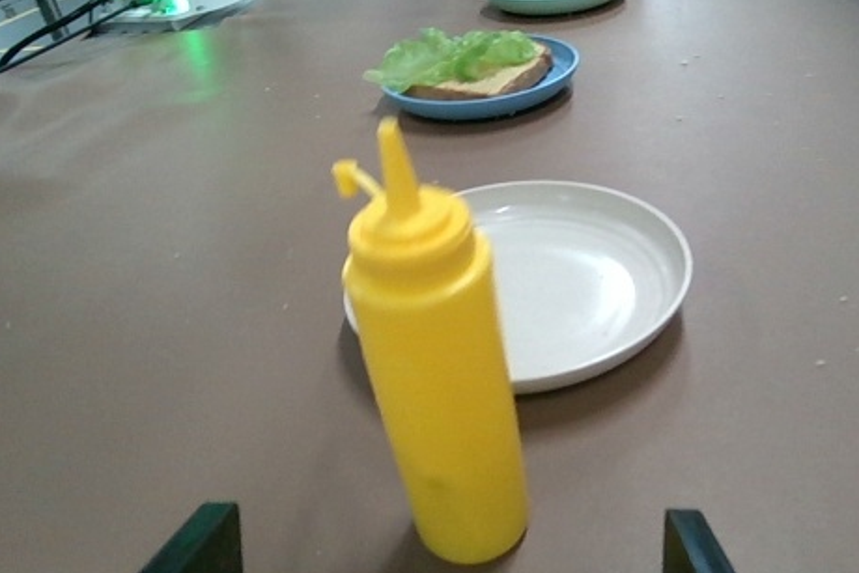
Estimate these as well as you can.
How wide is the yellow bottle, so I know how far to open the claw?
=> roughly 4.5 centimeters
What's the camera depth reading for the yellow bottle?
=> roughly 20.7 centimeters
Measure how far the blue plate near (499, 107) and the yellow bottle near (421, 265) are from each other.
=> roughly 46.1 centimeters
